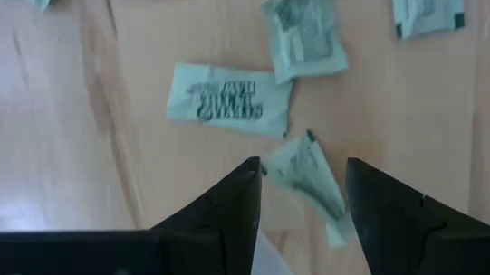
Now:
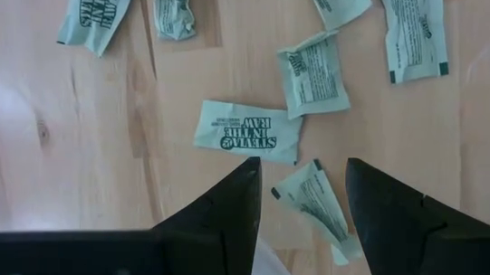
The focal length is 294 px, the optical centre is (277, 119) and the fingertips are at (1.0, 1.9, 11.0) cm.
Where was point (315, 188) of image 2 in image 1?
[308, 162]
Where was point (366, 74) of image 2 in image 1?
[367, 28]
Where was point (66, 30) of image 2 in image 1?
out of view
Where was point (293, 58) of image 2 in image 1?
[281, 9]
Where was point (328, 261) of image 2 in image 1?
[322, 242]
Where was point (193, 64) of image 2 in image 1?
[160, 19]
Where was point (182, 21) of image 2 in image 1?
out of view
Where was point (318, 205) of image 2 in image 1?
[311, 182]
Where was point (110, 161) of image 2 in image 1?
[72, 137]
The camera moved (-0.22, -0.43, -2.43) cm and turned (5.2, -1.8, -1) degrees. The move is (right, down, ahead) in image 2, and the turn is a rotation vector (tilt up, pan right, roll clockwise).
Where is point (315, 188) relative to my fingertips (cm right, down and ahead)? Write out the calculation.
Same point in image 1: (308, 162)
Lens distortion: small
With the camera's turn undone = (308, 162) rotated by (-5.2, 1.8, 1) degrees = (317, 191)
Disparity in y = 191 - 188 = 3 px, too small to triangulate
Depth by eye: about 17.2 cm
Right of the camera = (x - centre x) * depth / focal length = (315 - 277) * 17.2 / 294 = 2.2 cm
Down from the camera = (y - centre y) * depth / focal length = (188 - 119) * 17.2 / 294 = 4.0 cm
From the fingertips = (right, down, depth) - fingertips = (2.2, 4.0, 17.2) - (1.0, 1.9, 11.0) = (1.2, 2.1, 6.2) cm
Would the fingertips close on that exact spot? no
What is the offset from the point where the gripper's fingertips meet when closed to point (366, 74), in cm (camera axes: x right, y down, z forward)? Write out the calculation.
Same point in image 1: (367, 28)
Lens distortion: small
With the camera's turn undone = (367, 28) rotated by (-5.2, 1.8, 1) degrees = (376, 57)
Disparity in y = 57 - 74 = -17 px
Pixels from centre = 57 - 119 = -62 px
Depth = (focal length * move down - pixels from centre * move ahead) / disparity = (294 * (-0.43) - (-62) * (-2.43)) / (-17) = (-126.42 - 150.66) / (-17) = -277.08 / (-17) = 16.3 cm
Right of the camera = (x - centre x) * depth / focal length = (366 - 277) * 16.3 / 294 = 4.9 cm
Down from the camera = (y - centre y) * depth / focal length = (74 - 119) * 16.3 / 294 = -2.5 cm
From the fingertips = (right, down, depth) - fingertips = (4.9, -2.5, 16.3) - (1.0, 1.9, 11.0) = (3.9, -4.4, 5.3) cm
Would the fingertips close on that exact spot? no
